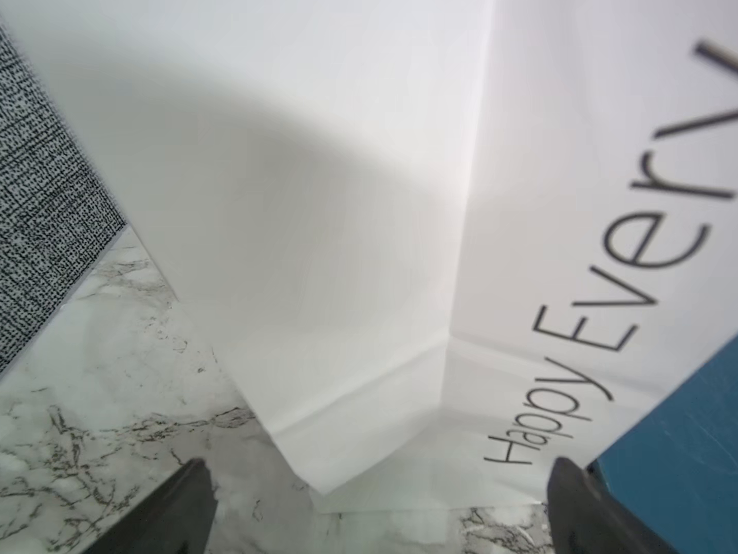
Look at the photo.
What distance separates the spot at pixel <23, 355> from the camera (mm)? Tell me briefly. The camera is separated from the spot at pixel <23, 355> by 214 millimeters.
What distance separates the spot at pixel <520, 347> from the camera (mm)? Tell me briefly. The camera is separated from the spot at pixel <520, 347> by 86 millimeters.
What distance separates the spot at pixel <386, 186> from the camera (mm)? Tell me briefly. The camera is separated from the spot at pixel <386, 186> by 57 millimeters.
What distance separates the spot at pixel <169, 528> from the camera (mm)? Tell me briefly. The camera is separated from the spot at pixel <169, 528> by 75 millimeters.
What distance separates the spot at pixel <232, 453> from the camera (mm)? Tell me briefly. The camera is separated from the spot at pixel <232, 453> by 178 millimeters.
